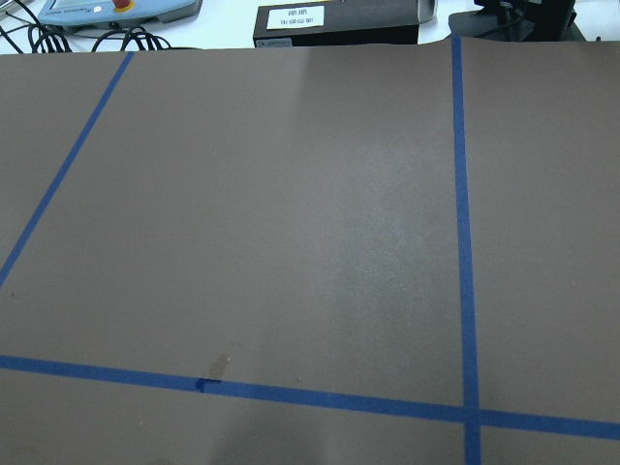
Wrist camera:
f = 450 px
1. Okay, how far behind the spot at pixel (15, 346) does the spot at pixel (258, 69) sit?
My estimate is 0.124 m.
2. In this picture, how far from the camera is the spot at pixel (242, 135)?
The depth is 0.437 m.
3. More than 0.21 m between the camera and the spot at pixel (554, 202)?
Yep.
4. Relative to the spot at pixel (601, 61), how far back does the spot at pixel (379, 37) sit?
Around 0.078 m deeper.
